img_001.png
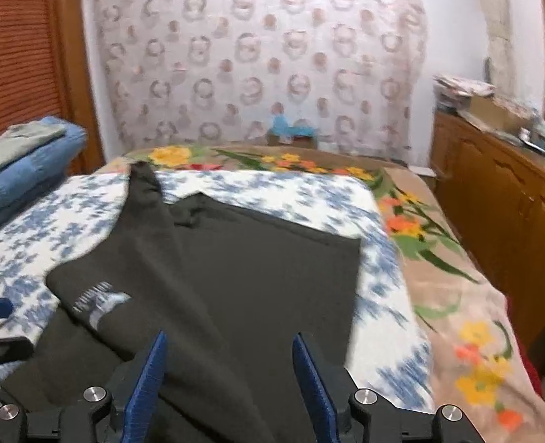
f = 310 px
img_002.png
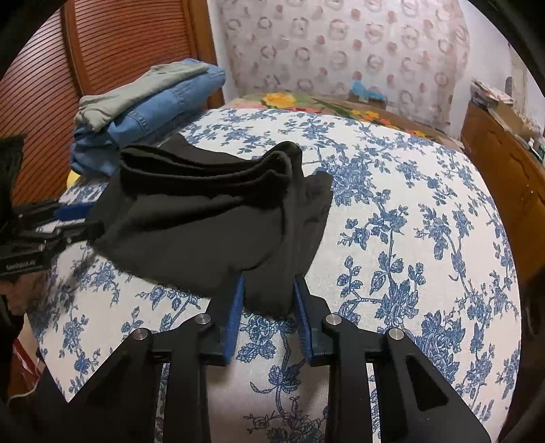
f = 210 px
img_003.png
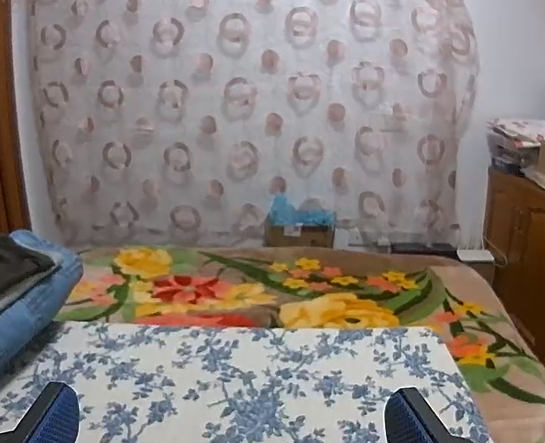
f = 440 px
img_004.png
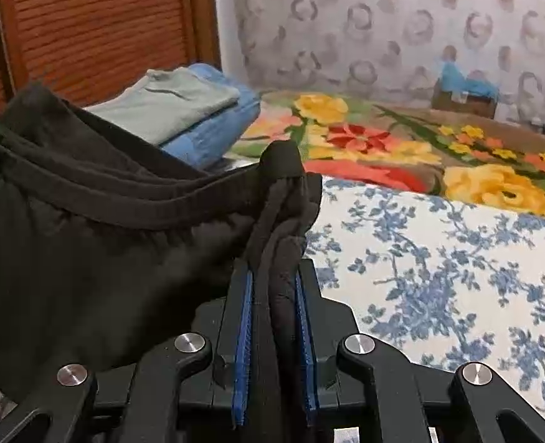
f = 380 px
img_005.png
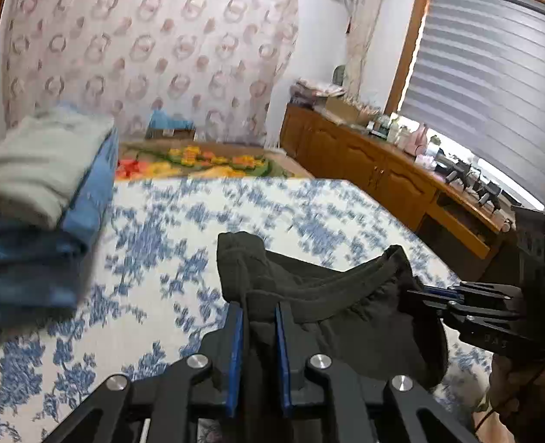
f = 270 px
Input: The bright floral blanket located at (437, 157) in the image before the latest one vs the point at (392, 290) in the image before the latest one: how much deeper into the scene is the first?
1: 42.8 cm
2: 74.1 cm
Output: 2
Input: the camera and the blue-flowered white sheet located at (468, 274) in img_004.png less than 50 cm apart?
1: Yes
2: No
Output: 1
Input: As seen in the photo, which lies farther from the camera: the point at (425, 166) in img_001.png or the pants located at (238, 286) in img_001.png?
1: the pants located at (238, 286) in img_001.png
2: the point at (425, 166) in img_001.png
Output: 2
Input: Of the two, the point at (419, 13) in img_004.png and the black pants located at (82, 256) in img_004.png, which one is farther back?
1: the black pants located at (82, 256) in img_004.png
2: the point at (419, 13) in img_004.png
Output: 2
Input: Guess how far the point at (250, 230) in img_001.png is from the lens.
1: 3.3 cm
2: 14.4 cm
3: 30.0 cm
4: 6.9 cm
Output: 3
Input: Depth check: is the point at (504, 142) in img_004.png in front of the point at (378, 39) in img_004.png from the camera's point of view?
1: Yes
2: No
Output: 1
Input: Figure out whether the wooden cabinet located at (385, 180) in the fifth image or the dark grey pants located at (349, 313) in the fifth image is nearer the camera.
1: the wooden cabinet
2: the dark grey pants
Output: 2
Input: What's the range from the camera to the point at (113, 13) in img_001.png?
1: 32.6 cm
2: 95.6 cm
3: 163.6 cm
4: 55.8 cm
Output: 3
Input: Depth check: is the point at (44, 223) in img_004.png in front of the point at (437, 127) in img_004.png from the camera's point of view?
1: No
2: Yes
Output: 2
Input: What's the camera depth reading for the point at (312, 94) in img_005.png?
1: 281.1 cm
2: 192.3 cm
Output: 2
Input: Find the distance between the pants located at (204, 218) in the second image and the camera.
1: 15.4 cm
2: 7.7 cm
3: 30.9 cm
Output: 1
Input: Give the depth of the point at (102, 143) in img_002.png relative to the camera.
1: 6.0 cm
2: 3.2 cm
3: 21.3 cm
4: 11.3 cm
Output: 3
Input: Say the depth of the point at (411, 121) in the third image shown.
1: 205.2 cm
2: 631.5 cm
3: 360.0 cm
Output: 1
